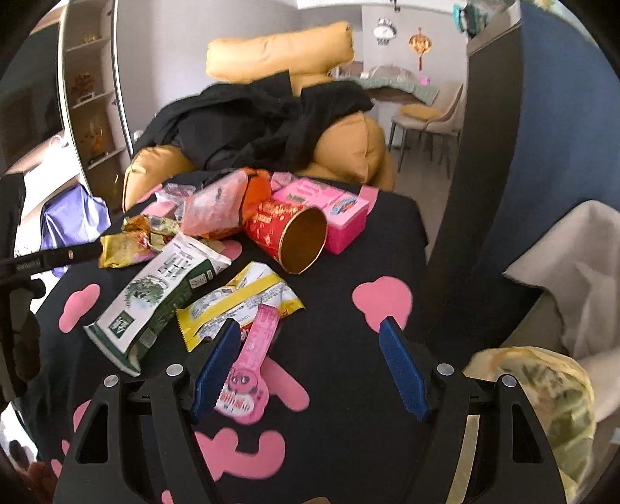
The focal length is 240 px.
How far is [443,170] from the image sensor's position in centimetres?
197.5

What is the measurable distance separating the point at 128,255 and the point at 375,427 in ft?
1.171

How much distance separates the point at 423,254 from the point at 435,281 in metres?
0.479

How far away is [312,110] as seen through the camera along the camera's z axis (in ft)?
1.405

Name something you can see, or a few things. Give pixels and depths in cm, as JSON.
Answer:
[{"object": "pink wrapper", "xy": [252, 368], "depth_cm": 16.6}, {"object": "black cloth", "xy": [365, 257], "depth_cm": 28.4}]

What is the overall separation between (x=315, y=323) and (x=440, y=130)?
1.969 meters

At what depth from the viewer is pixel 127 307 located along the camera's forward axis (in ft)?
0.589

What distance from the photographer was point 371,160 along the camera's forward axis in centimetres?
42.8

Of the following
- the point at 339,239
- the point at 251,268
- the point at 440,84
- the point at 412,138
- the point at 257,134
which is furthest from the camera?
the point at 412,138

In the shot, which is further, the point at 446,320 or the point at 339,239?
the point at 446,320

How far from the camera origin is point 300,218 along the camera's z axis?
0.240m

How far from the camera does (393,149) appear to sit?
2.219m

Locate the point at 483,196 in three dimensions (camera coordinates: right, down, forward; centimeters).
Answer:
(32.6, -12.1, 35.5)

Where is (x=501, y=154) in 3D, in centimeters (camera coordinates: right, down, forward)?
(30.6, -17.1, 26.4)

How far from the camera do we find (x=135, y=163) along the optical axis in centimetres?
50.0

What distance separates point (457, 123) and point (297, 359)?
7.242 feet

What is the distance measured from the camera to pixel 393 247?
0.979ft

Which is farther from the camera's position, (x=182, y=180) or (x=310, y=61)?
(x=310, y=61)
